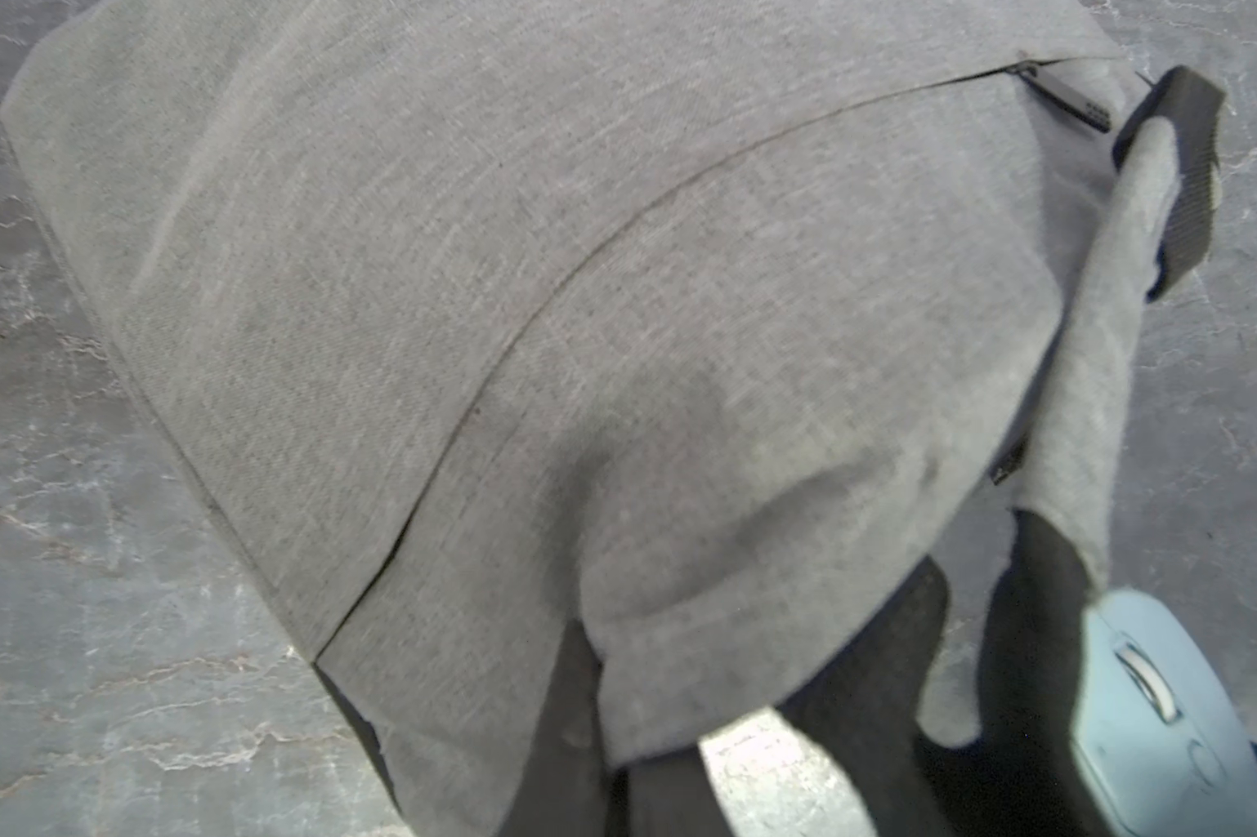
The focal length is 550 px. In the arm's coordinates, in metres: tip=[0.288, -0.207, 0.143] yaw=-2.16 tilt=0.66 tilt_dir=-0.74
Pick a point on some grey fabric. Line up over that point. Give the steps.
Grey fabric: at (572, 288)
Going straight down, the gripper lands at: (558, 536)
Error right in the image ≈ -0.003 m
Error up in the image ≈ 0.059 m
Image right, in the arm's axes = (cos(yaw), sin(yaw)) = (cos(-2.16), sin(-2.16)) = (-0.556, -0.831)
Image up, in the arm's axes = (-sin(yaw), cos(yaw)) = (0.831, -0.556)
Move = error right * image right + error up * image up = -0.003 * (-0.556, -0.831) + 0.059 * (0.831, -0.556) = (0.051, -0.030) m
Goal = tip + move = (0.288, -0.207) + (0.051, -0.030) = (0.339, -0.237) m
Length of the move = sqrt(0.051^2 + (-0.030)^2) = 0.059 m
Already lined up (within 0.02 m)? 0.059 >= 0.02, so no
